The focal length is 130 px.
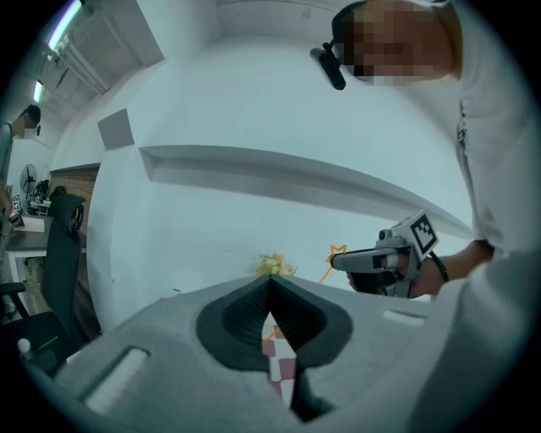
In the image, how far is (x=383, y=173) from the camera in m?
0.49

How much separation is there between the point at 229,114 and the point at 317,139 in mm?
420

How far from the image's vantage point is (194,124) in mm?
479

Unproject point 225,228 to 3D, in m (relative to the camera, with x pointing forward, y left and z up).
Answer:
(0.602, 0.224, -0.065)

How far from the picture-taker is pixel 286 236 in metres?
0.61

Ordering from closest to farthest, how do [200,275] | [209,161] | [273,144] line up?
[273,144]
[200,275]
[209,161]

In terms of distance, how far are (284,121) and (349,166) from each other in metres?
0.35

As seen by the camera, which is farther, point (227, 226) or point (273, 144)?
point (227, 226)

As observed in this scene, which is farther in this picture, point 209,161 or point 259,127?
point 209,161

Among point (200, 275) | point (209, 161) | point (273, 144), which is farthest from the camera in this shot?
point (209, 161)

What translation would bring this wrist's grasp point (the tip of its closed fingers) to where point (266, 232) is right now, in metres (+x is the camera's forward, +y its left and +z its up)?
(0.499, 0.029, -0.027)

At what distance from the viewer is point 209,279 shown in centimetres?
57.4

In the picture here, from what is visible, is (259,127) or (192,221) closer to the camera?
(259,127)

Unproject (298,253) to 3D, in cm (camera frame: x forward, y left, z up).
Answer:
(60.5, -13.6, -18.6)

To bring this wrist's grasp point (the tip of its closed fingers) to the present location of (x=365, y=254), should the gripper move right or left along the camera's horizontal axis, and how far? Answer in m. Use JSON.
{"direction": "right", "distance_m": 0.137}

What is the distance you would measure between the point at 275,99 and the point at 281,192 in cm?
48.4

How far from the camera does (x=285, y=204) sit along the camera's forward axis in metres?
0.62

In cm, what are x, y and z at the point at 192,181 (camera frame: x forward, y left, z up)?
(61.6, 42.7, 18.5)

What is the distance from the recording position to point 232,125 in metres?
0.48

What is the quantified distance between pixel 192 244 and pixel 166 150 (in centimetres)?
51.5

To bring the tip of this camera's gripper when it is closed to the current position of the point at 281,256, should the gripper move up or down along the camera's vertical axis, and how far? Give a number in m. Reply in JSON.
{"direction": "down", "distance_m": 0.132}

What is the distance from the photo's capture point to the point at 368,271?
0.525 feet

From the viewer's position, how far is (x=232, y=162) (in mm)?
627

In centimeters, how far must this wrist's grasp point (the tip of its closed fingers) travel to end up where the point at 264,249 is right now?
50.4

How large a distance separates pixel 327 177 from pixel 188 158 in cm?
76.1

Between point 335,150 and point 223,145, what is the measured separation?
1.565 ft

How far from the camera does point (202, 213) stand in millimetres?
604
